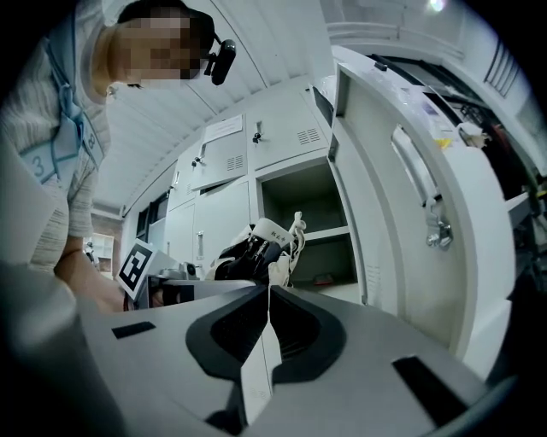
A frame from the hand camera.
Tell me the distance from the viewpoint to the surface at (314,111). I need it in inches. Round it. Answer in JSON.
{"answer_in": 15}
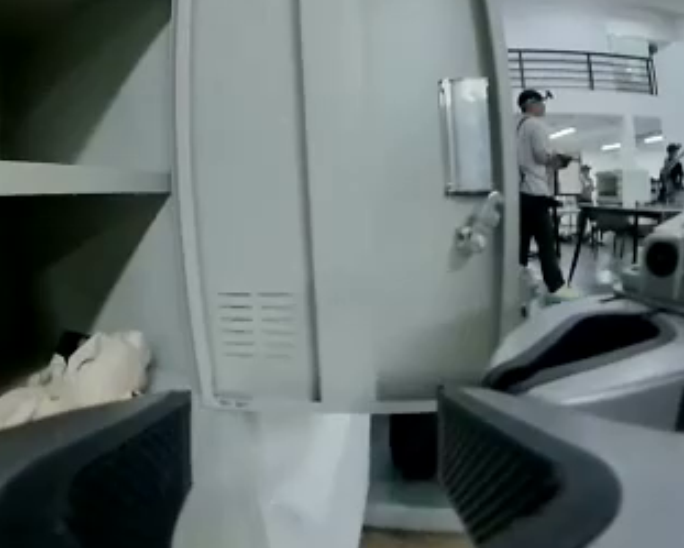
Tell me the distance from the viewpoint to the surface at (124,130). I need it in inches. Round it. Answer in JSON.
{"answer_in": 11}
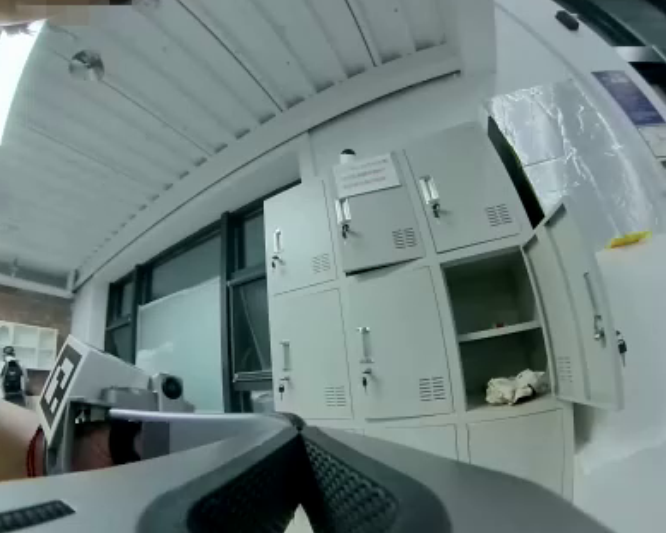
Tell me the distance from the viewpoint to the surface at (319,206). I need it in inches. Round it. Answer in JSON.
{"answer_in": 38}
